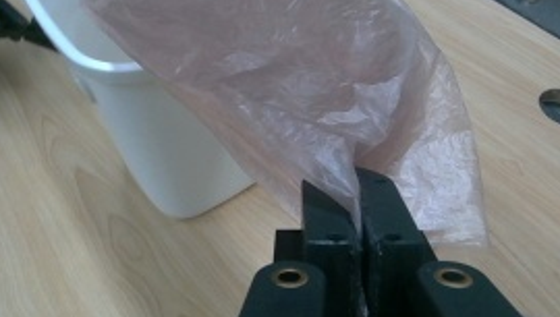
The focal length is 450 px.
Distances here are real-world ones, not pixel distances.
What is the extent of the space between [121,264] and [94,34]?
0.155 m

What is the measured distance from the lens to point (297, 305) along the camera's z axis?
0.065 meters

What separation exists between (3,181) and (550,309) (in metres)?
0.414

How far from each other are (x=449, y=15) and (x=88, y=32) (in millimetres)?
375

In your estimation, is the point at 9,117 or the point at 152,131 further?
the point at 9,117

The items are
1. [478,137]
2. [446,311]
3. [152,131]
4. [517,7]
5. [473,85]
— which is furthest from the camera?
[517,7]

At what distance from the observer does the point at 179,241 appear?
1.069ft

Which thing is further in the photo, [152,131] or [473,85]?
[473,85]

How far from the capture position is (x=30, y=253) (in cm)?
32.2

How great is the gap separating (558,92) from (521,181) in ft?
0.416

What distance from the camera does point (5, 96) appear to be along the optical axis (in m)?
0.417

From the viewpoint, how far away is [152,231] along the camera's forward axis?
331 millimetres

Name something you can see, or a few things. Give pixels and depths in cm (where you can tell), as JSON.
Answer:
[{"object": "small white bin", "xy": [146, 125], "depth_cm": 24.5}, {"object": "thin pink plastic bag", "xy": [301, 73]}]

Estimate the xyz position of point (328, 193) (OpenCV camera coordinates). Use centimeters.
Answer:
(1.1, 0.8, 10.0)

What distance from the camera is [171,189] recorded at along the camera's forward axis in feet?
0.981

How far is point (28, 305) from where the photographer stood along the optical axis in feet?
0.980

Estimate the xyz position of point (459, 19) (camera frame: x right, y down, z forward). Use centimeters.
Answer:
(19.8, -15.2, 49.0)

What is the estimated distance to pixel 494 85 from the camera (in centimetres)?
42.4
